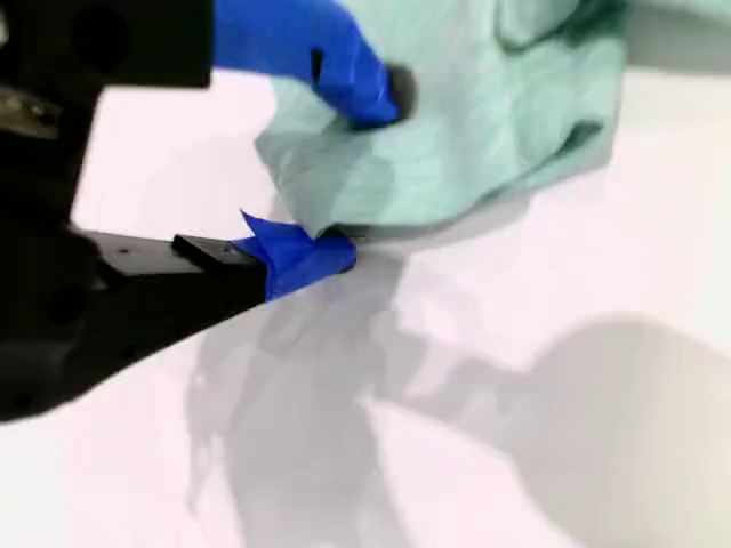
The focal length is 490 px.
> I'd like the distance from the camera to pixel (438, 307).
Roughly 11.0 centimeters.
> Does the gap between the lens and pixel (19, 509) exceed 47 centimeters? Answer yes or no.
No.
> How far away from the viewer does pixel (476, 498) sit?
Roughly 10.8 centimeters.
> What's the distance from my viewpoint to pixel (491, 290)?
Roughly 10.3 centimeters.
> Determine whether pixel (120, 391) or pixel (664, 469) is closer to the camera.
Pixel (664, 469).
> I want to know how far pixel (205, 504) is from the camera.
Roughly 16.2 centimeters.
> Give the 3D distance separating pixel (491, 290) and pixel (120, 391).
Roughly 15.4 centimeters.
